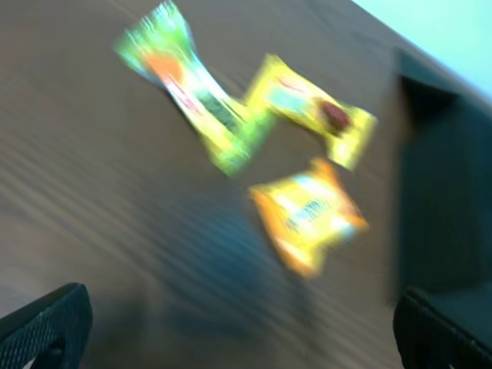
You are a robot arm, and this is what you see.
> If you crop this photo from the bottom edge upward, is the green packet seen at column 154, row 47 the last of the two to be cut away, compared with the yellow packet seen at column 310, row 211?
yes
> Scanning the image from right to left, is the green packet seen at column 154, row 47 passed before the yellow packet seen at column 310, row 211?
no
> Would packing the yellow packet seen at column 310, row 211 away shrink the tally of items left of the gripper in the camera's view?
no
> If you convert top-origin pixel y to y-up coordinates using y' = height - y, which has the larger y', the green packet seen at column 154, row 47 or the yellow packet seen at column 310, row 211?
the green packet
